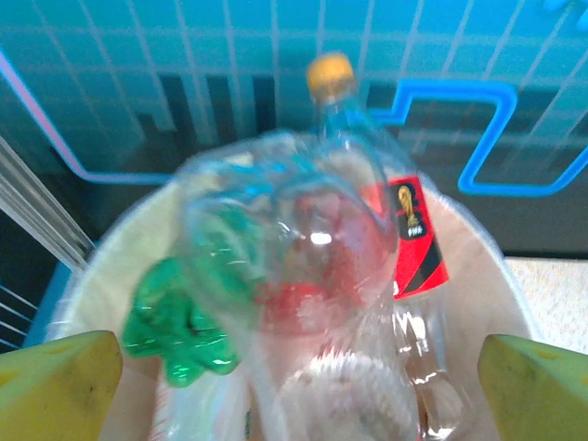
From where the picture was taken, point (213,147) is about four hundred one millimetres away.
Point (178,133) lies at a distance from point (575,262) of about six hundred eight millimetres.
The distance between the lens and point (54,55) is three hundred fifteen millimetres.
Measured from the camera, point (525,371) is seventy-six millimetres away.
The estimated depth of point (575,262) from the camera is five hundred fifty-seven millimetres.
